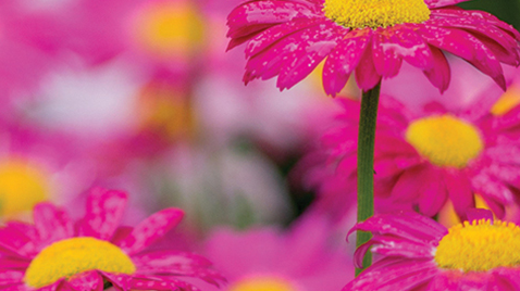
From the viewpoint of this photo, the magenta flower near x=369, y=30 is 43 cm away.
